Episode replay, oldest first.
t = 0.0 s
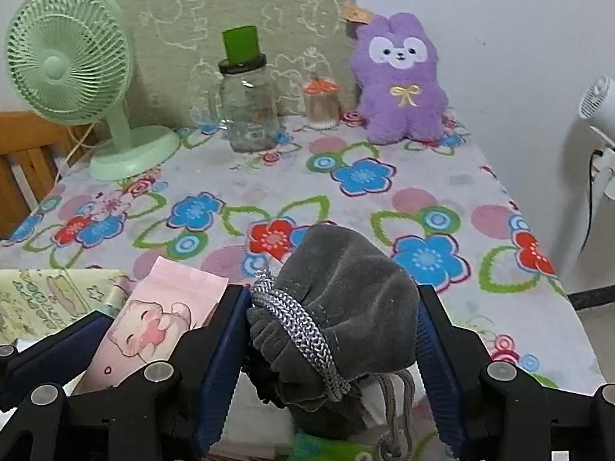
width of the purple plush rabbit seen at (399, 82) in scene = 12.3cm
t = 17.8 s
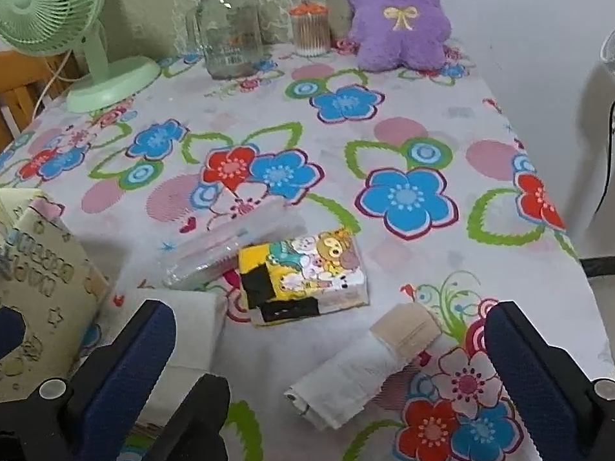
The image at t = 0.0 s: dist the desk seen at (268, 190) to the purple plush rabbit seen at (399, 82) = 24.9cm
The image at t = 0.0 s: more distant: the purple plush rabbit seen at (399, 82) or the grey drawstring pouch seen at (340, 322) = the purple plush rabbit
